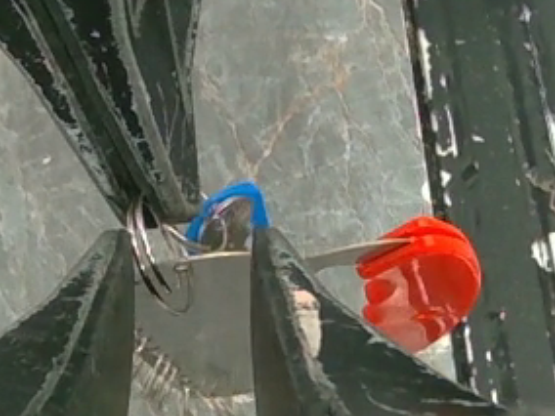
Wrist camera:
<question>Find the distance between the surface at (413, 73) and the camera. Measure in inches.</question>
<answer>About 19.4 in.</answer>
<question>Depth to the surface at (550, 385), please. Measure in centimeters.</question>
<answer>About 41.6 cm.</answer>
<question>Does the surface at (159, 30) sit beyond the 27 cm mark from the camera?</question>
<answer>No.</answer>
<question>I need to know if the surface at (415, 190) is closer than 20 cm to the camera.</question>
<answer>No.</answer>
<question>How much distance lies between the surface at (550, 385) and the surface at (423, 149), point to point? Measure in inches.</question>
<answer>About 5.4 in.</answer>
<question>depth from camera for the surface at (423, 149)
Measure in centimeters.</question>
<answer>About 47.5 cm.</answer>
